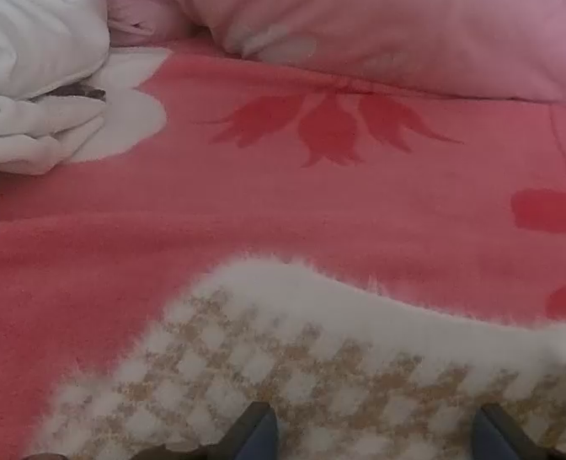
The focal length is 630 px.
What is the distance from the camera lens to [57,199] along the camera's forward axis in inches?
10.69

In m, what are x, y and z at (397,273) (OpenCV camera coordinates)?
(0.046, 0.017, 0.251)

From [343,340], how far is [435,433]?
0.035 metres

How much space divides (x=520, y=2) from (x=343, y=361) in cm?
31.6

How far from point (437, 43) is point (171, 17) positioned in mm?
189

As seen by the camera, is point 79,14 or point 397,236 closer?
point 397,236

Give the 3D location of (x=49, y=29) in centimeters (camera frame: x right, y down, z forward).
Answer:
(-13.7, -11.5, 33.3)

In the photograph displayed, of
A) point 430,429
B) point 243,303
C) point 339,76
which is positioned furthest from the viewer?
point 339,76

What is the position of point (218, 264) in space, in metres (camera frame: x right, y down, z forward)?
(-0.025, 0.013, 0.243)

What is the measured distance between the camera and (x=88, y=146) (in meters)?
0.321

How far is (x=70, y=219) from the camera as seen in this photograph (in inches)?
9.79

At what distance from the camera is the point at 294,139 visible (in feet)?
1.145

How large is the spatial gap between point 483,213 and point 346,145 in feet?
0.290

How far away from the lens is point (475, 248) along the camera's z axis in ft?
0.901

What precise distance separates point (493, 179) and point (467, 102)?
100 mm

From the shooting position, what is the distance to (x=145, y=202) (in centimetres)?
27.8

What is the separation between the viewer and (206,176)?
30.6 centimetres

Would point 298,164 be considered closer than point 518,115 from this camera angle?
Yes

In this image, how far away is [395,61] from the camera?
15.47 inches

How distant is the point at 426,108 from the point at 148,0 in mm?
212

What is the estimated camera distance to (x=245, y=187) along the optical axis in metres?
0.300

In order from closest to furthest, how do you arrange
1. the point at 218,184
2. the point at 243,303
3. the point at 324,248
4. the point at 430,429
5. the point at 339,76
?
the point at 430,429 → the point at 243,303 → the point at 324,248 → the point at 218,184 → the point at 339,76

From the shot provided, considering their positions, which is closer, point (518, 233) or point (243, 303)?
point (243, 303)
